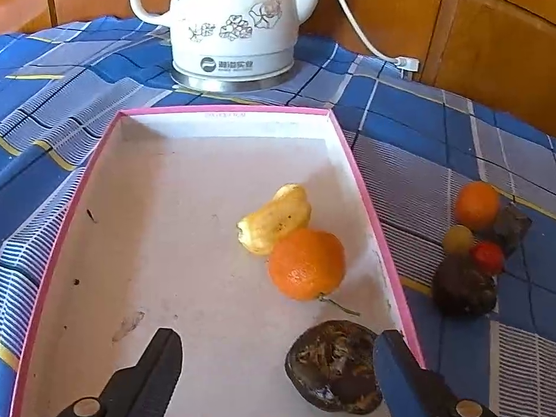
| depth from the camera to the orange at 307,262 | 18 cm |
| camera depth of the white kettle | 31 cm |
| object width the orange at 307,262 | 4 cm |
